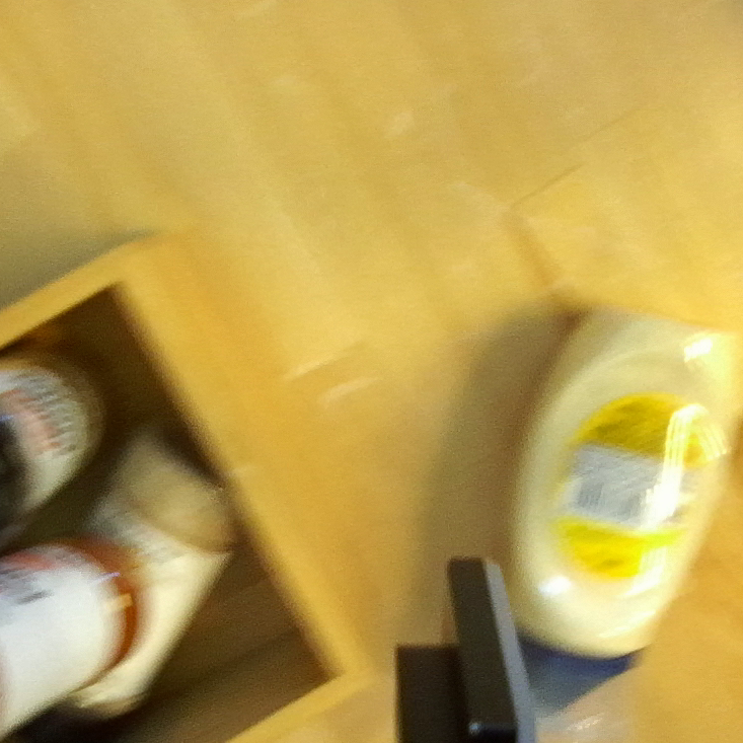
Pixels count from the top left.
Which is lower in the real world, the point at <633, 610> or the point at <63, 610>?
the point at <633, 610>
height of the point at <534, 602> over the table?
4.4 centimetres
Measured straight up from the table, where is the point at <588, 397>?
3.5 centimetres
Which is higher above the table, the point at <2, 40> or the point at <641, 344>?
the point at <641, 344>
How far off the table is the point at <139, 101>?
0.0 centimetres
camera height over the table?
35.5 centimetres
